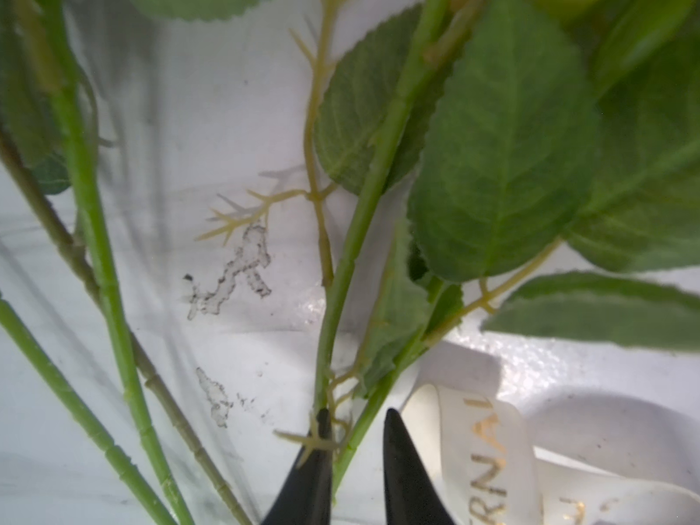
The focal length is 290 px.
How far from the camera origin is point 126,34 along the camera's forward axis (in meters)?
0.077

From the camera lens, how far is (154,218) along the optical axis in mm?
96

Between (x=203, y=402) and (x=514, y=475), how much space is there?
0.113 m

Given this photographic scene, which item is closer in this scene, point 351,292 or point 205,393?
point 351,292

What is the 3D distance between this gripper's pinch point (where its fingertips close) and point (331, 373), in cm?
1.8

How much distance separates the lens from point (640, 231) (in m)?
0.054

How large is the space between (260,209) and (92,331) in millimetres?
91

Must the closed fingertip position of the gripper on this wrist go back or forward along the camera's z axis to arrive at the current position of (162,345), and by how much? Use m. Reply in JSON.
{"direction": "forward", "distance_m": 0.021}

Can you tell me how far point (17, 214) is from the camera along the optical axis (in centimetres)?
10.6

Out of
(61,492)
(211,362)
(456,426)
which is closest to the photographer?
(456,426)

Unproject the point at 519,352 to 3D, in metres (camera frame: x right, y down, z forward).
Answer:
(0.052, 0.026, 0.089)

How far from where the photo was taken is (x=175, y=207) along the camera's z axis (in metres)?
0.094

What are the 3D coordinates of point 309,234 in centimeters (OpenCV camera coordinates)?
(-1.2, -0.8, 8.9)

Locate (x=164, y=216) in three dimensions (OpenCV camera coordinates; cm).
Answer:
(-5.8, -1.4, 9.6)

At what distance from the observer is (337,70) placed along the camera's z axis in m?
0.070

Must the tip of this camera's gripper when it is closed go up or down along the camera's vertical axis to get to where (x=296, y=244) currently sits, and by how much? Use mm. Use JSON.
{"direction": "up", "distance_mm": 55}

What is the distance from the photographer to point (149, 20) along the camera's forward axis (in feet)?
0.247

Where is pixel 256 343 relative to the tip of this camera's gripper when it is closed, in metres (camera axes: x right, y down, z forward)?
(-0.036, -0.023, 0.013)

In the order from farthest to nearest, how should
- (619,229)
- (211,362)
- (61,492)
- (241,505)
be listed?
(61,492)
(241,505)
(211,362)
(619,229)

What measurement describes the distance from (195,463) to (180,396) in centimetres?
3.8

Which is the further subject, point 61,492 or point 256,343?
point 61,492

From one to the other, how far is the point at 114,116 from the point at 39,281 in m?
0.074

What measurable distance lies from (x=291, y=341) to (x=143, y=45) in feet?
0.292

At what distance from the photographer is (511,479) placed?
0.078 metres

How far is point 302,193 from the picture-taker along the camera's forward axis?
0.277ft

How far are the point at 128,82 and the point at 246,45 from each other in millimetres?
36

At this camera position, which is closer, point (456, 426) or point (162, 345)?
point (456, 426)
